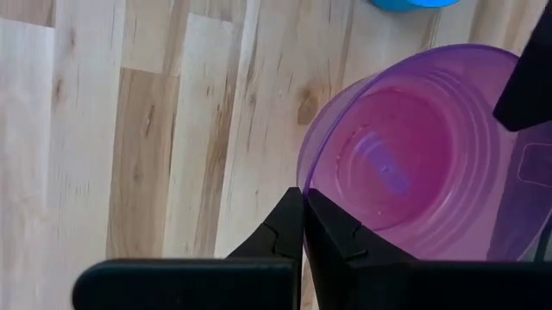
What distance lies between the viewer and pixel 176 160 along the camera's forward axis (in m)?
0.230

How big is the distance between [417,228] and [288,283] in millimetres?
138

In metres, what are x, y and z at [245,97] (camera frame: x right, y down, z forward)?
(-0.028, -0.051, 0.235)

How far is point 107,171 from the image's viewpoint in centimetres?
21.9

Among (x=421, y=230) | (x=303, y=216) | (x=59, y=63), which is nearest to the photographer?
(x=303, y=216)

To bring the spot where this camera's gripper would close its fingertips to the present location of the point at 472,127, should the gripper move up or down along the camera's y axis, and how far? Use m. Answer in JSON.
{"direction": "up", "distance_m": 0.034}

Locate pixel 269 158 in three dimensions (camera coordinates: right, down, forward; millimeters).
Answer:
(-8, 0, 248)

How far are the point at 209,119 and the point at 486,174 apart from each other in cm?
19.0

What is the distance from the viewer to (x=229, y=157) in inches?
9.43

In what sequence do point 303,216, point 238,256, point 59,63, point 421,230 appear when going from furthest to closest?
point 59,63
point 421,230
point 303,216
point 238,256

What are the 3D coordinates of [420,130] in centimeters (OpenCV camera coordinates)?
(7.2, -1.4, 14.0)

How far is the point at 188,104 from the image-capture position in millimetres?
225

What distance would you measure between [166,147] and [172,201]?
0.046m

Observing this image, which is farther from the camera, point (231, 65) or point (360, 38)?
point (360, 38)

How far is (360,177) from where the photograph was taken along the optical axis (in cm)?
15.1

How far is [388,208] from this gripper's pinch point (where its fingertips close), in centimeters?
6.6

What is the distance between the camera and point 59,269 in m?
0.221

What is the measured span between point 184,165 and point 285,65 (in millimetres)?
120

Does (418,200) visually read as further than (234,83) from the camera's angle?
No

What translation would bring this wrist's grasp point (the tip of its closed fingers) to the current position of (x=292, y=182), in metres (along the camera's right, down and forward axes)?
(0.003, 0.004, 0.147)

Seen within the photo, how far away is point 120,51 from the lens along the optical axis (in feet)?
0.684

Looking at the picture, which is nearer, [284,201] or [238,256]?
[238,256]

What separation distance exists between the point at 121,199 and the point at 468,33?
357 millimetres

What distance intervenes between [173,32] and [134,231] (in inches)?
6.45

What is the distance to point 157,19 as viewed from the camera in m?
0.211

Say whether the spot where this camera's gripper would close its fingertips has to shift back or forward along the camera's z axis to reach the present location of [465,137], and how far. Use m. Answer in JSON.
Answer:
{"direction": "forward", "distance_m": 0.026}

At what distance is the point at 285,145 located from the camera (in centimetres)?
25.0
